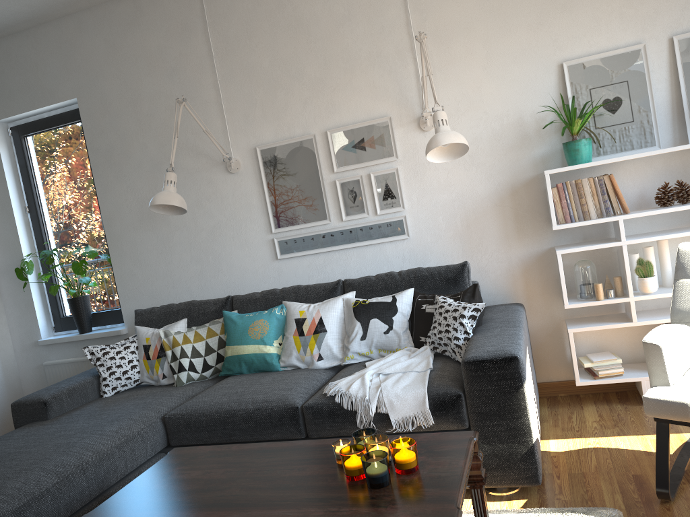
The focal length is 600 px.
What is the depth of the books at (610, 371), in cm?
308.3
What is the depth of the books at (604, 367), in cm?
308.6
